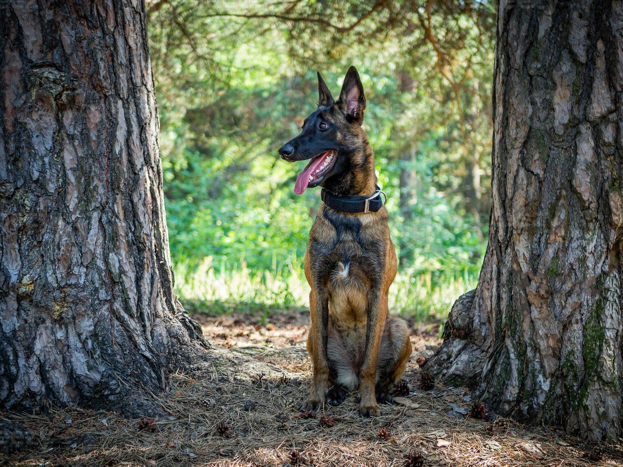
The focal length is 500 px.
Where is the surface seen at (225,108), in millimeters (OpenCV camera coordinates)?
(-2280, -3311, 13354)

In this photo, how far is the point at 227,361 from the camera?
3.98 m

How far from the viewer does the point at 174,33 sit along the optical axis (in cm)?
640

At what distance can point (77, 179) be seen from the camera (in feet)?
9.93

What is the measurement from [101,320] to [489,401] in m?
2.56

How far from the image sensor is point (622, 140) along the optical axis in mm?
2903

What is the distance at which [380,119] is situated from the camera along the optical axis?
39.0ft

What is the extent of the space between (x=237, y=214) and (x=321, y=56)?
792 centimetres

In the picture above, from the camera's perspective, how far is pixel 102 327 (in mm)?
3121

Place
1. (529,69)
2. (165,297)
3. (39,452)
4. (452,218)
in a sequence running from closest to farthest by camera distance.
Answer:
1. (39,452)
2. (529,69)
3. (165,297)
4. (452,218)

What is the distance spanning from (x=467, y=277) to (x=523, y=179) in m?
4.92

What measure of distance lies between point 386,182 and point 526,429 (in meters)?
4.61

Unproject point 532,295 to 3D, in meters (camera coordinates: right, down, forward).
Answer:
(1.38, 0.39, 3.12)

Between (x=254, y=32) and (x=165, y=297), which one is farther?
(x=254, y=32)

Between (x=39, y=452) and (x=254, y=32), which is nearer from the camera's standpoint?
(x=39, y=452)

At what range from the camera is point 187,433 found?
2998 millimetres

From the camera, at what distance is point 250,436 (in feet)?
9.96

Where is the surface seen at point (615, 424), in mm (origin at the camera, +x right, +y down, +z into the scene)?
(1781, 1118, 2909)

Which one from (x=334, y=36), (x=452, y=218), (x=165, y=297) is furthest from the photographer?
(x=452, y=218)

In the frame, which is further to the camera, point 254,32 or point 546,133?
point 254,32

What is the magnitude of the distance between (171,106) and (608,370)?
7886 mm

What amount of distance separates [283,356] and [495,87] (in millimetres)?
2819

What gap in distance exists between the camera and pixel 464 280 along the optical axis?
8.15 meters
